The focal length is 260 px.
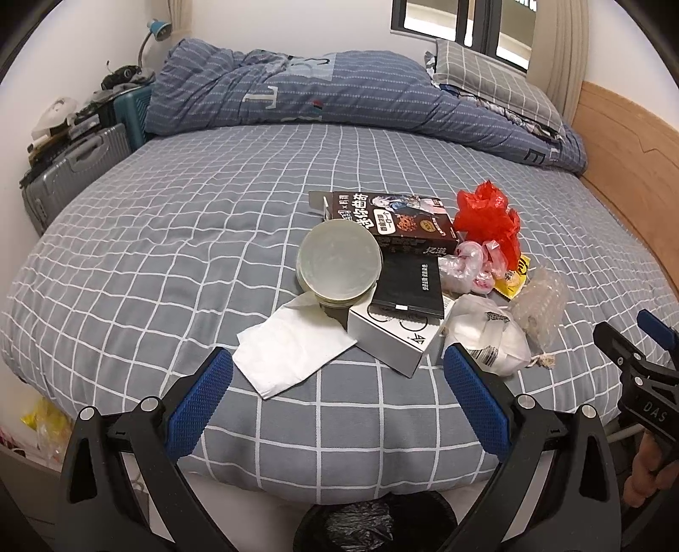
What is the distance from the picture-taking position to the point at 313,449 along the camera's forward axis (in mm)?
167

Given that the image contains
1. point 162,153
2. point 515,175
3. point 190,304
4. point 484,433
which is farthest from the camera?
point 515,175

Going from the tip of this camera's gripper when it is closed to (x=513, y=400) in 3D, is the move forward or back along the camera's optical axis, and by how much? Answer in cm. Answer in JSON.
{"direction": "back", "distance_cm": 6.4}

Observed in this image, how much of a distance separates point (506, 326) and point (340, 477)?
0.192 metres

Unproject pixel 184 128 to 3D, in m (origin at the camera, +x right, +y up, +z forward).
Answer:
(-0.571, 0.565, 0.733)

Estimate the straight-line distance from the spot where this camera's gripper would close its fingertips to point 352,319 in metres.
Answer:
0.084

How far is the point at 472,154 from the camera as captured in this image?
75.1 centimetres

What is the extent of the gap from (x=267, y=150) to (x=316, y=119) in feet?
1.074

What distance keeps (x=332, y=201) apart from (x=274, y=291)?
0.474ft

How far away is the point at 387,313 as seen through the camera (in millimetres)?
208

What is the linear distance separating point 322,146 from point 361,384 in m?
0.619

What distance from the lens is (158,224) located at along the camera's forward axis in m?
0.339

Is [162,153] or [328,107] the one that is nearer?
[162,153]

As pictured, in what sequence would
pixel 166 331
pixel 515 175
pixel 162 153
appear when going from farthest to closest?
pixel 515 175 > pixel 162 153 > pixel 166 331

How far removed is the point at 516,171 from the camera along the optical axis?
28.16 inches

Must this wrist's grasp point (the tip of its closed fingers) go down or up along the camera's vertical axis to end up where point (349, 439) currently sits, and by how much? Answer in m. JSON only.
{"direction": "down", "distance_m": 0.088}

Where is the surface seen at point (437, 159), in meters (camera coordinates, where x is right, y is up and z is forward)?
(0.288, 0.343, 0.651)

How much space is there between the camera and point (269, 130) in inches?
29.59

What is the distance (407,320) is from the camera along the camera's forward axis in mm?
202

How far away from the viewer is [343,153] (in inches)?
23.54

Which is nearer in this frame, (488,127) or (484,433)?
(484,433)

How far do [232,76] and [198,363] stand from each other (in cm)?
99.6

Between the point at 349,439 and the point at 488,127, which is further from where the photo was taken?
the point at 488,127

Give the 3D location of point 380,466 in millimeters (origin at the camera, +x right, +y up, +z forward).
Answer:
(35, -148, 165)

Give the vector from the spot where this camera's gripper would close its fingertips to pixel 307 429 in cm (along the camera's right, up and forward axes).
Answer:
(-2.2, -8.0, 4.4)

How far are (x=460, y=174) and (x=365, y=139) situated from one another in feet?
1.008

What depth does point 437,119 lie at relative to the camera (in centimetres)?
74.5
